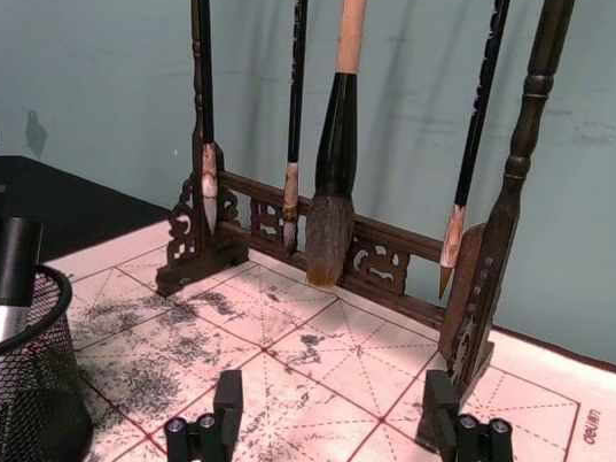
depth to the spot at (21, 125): 76.6 cm
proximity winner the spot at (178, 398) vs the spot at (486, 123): the spot at (178, 398)
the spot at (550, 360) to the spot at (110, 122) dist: 59.2 cm
